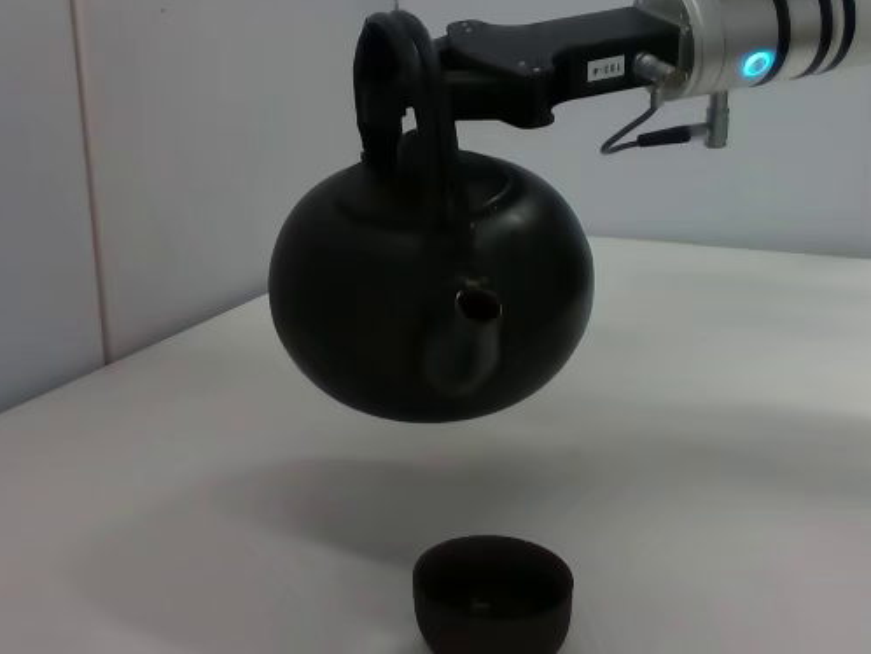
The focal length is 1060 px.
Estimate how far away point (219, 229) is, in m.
0.72
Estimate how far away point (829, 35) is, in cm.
41.6
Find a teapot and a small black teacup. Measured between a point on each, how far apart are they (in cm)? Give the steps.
Teapot: at (431, 282), depth ≈ 34.3 cm
Small black teacup: at (492, 595), depth ≈ 36.1 cm
Gap across the image ≈ 10.9 cm
Depth gap = 36.1 − 34.3 = 1.8 cm
Distance = √(gap across the image² + depth gap²) = √(10.9² + 1.8²) = 11.0 cm
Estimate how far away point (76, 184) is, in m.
0.60
